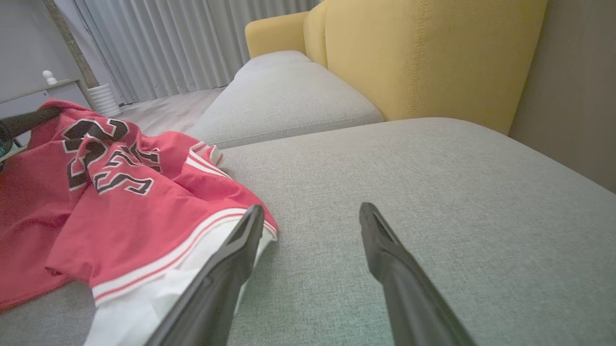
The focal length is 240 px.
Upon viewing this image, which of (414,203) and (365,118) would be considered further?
(365,118)

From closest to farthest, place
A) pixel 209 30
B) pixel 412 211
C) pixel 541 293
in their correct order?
1. pixel 541 293
2. pixel 412 211
3. pixel 209 30

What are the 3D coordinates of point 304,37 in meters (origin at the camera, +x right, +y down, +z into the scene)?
(-0.038, -1.523, 2.305)

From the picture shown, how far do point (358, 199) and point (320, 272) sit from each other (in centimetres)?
9.2

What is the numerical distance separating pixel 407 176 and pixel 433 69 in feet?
1.252

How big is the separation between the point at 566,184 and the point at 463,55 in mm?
381

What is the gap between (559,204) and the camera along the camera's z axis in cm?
21.6

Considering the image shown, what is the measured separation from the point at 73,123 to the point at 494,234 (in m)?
0.430

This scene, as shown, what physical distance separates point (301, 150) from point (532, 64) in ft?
1.936

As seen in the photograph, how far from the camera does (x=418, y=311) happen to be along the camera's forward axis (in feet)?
0.205

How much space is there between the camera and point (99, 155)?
0.238 metres

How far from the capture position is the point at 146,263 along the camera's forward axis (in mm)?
171

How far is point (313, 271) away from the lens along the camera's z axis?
0.186 m

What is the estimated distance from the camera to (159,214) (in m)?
0.196

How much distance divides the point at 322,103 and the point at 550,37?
510mm

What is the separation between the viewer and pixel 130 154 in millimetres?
246

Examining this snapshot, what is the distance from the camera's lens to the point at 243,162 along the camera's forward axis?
35.0 cm

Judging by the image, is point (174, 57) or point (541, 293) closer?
point (541, 293)

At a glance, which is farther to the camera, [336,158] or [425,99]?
[425,99]

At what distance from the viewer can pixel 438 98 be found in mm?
543

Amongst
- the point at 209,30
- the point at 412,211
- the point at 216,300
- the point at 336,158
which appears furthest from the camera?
the point at 209,30

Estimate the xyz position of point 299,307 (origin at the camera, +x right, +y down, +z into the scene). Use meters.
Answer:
(-0.007, 0.081, 0.166)

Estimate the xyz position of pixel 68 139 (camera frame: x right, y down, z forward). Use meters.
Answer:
(-0.253, -0.056, 0.239)
